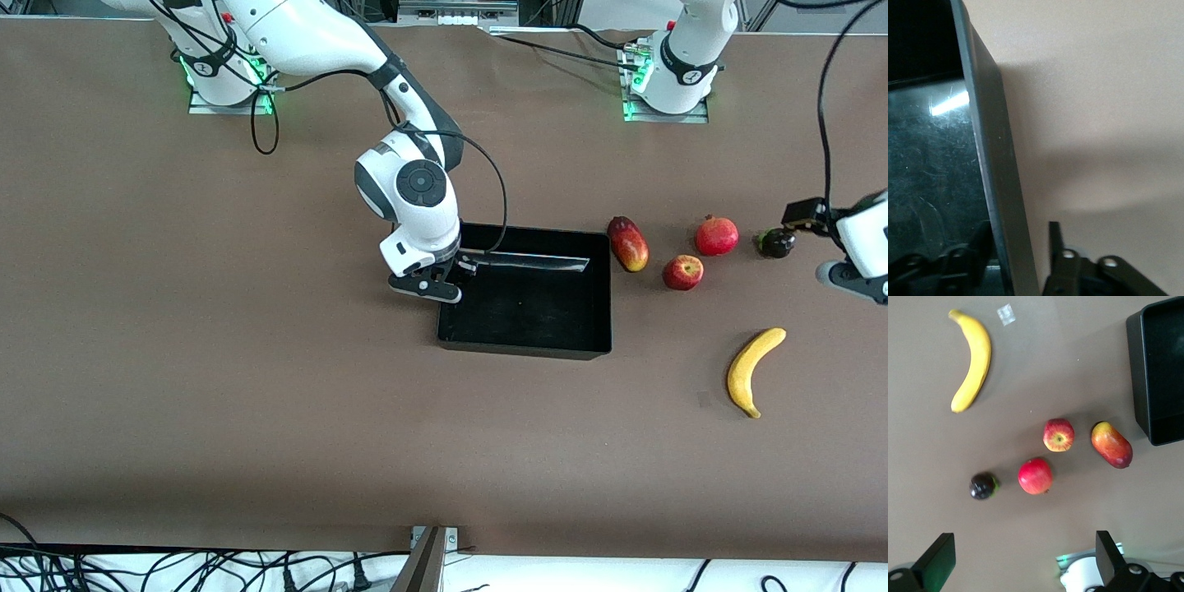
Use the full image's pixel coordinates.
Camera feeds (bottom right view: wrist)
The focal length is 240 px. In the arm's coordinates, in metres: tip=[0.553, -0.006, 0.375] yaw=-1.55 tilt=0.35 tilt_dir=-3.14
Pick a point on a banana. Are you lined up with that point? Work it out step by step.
Banana: at (974, 364)
Going straight down, the gripper lands at: (1037, 399)
Error right in the image ≈ -0.118 m
Error up in the image ≈ 0.077 m
Image right, in the arm's axes = (cos(yaw), sin(yaw)) = (cos(-1.55), sin(-1.55)) = (0.021, -1.000)
Image up, in the arm's axes = (-sin(yaw), cos(yaw)) = (1.000, 0.021)
Move = error right × image right + error up × image up = -0.118 × (0.021, -1.000) + 0.077 × (1.000, 0.021) = (0.075, 0.120) m
Goal = tip + move = (0.553, -0.006) + (0.075, 0.120) = (0.628, 0.114) m
Distance to move = √(0.075² + 0.120²) = 0.142 m
Lined up (within 0.02 m)? 0.142 ≥ 0.02, so no
